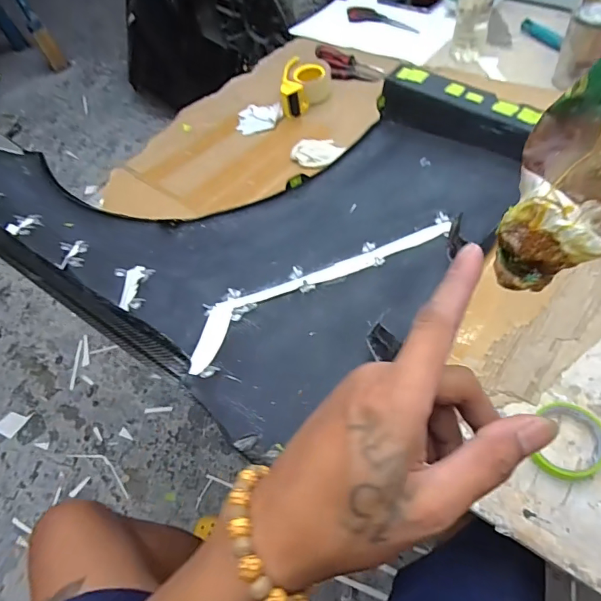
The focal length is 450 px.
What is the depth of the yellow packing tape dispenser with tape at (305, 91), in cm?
97.4
